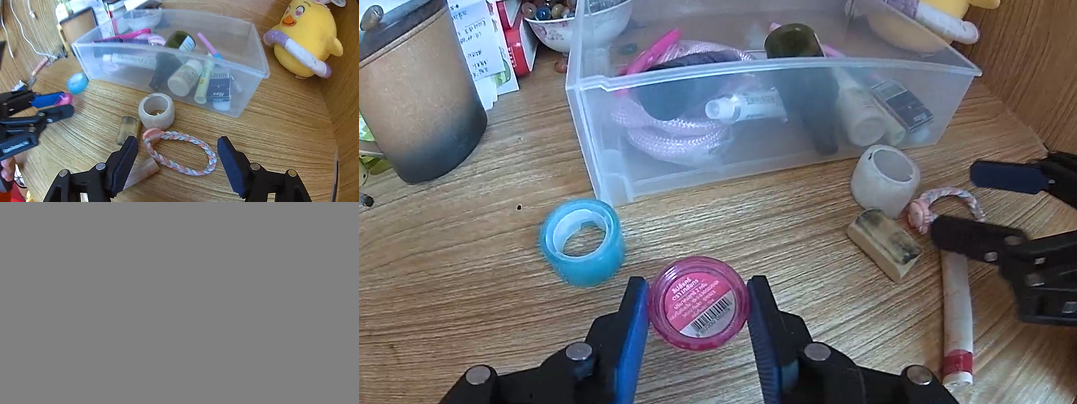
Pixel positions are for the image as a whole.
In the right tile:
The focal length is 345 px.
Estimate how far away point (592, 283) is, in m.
0.149
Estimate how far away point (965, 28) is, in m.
0.248
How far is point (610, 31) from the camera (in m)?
0.254
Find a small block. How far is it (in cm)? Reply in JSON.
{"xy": [884, 238], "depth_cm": 15.6}
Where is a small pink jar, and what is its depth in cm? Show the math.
Location: (698, 309)
Edges: (661, 337), (735, 271)
Apparent span = √((735 - 661)² + (337 - 271)²) = 99 px
Actual span ≈ 3.5 cm
Distance = focal length × actual span / apparent span = 345 × 3.5 / 99 = 12.2 cm
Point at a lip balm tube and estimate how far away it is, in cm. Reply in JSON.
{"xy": [954, 314], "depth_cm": 12.8}
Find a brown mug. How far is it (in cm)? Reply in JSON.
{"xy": [411, 95], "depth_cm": 14.4}
